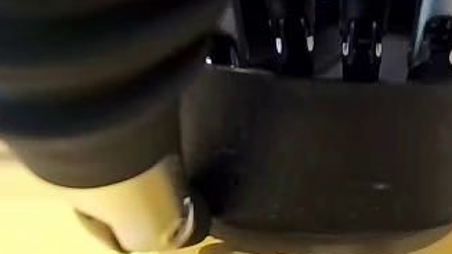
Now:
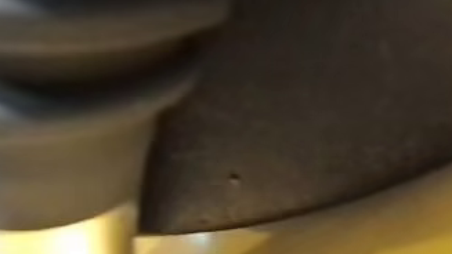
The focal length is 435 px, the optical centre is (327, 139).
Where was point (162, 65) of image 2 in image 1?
on the gripper
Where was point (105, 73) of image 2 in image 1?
on the gripper
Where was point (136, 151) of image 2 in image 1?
on the gripper
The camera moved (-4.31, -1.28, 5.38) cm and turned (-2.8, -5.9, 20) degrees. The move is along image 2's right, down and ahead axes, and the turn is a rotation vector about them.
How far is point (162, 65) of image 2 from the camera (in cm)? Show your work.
In image 1: it moves with the camera, so can't triangulate
Depth by eye ≈ 6.3 cm
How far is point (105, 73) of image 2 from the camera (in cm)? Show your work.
In image 1: it moves with the camera, so can't triangulate
Depth by eye ≈ 5.7 cm
